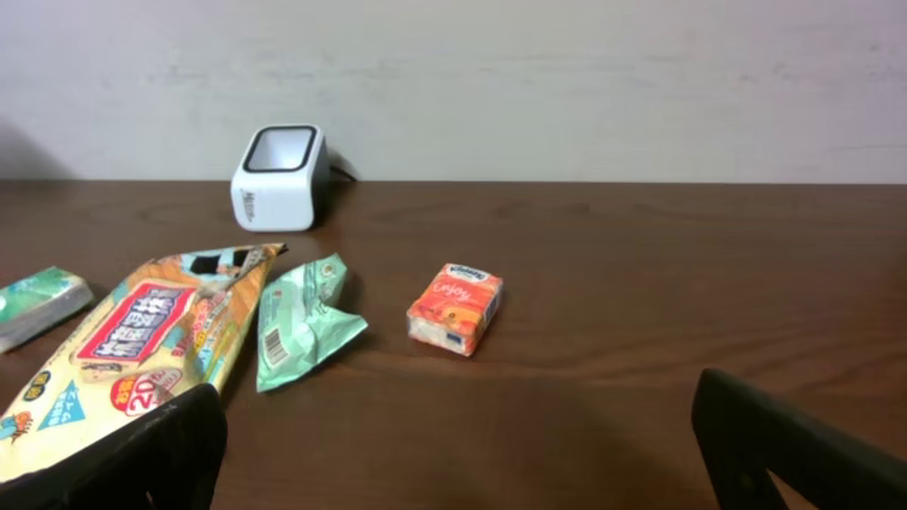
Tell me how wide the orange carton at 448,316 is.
Side to side, the width of the orange carton at 448,316 is about 53 millimetres.
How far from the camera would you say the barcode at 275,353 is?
The barcode at 275,353 is at a depth of 310 millimetres.
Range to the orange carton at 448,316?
In camera coordinates, the orange carton at 448,316 has a depth of 330 millimetres.
